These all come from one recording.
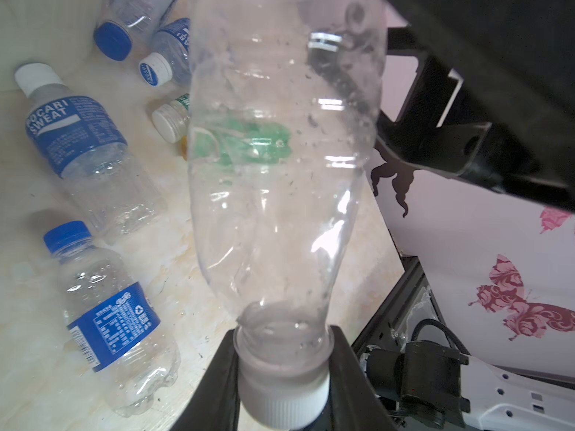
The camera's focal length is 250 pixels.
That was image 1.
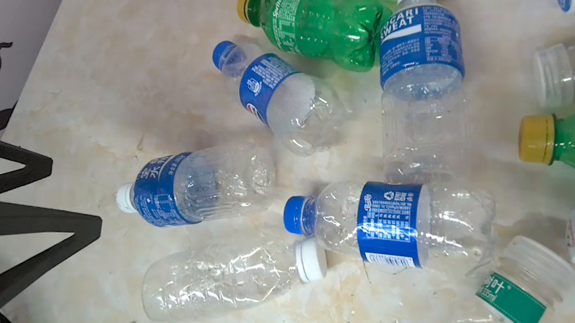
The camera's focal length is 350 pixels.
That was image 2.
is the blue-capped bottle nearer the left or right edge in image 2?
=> right
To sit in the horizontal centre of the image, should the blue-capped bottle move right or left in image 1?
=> right
